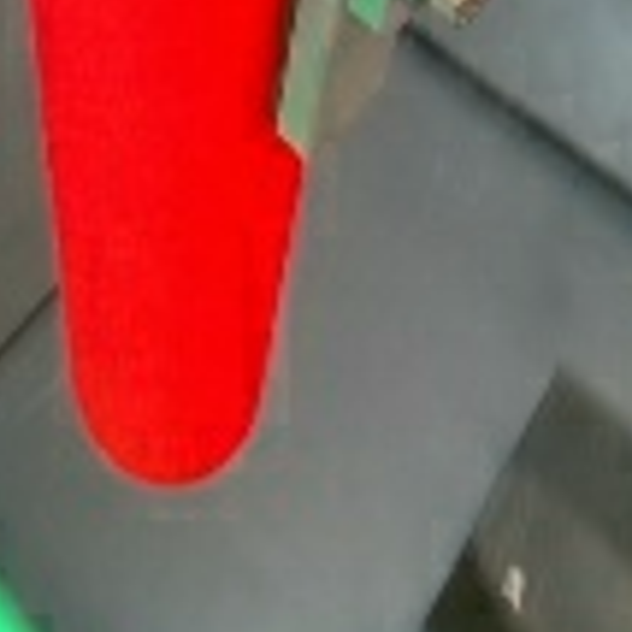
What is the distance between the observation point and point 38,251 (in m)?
0.451

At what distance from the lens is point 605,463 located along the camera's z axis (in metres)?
0.451

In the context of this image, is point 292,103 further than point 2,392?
No

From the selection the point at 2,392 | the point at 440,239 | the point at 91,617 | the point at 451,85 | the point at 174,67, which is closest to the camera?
the point at 174,67

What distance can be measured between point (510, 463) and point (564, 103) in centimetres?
16.8

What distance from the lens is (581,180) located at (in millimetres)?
549

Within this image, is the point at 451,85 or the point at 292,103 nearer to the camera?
the point at 292,103

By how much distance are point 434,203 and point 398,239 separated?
2.9 cm

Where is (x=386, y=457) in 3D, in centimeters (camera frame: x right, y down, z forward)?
(3.1, 4.9, 46.3)

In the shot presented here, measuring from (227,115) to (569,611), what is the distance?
342 millimetres

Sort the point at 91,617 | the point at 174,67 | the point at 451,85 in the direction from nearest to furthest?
the point at 174,67, the point at 91,617, the point at 451,85

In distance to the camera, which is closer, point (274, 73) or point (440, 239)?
point (274, 73)

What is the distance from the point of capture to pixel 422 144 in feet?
1.784

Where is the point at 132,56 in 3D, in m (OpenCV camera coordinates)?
(-0.026, -0.028, 0.128)

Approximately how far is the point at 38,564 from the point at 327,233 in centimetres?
20.0

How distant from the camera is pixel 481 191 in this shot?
1.758ft

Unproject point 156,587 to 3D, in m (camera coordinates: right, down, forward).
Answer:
(-0.071, 0.090, 0.418)

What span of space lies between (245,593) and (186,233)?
0.285 meters

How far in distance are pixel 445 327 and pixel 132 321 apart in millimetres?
335

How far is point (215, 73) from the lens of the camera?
0.133 meters

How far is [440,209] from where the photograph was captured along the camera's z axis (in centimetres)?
52.6

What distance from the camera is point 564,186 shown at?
0.545 metres

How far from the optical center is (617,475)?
0.451m
